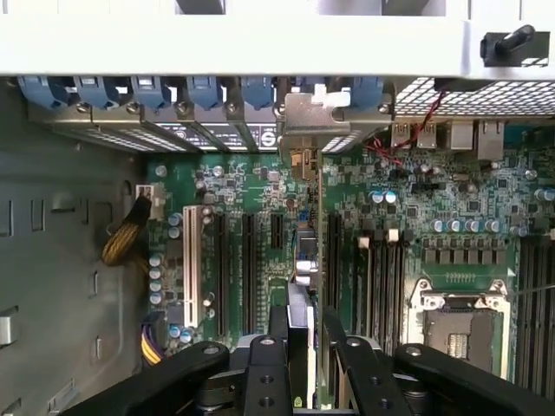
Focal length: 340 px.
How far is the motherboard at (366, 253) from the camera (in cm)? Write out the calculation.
True span ≈ 27.3 cm
Edge pixels: (150, 253), (519, 253)
Apparent span = 519 − 150 = 369 px
Distance = focal length × true span ÷ apparent span = 340 × 27.3 ÷ 369 = 25.2 cm
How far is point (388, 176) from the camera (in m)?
0.247
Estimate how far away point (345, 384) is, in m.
0.089
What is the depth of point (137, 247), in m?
0.240
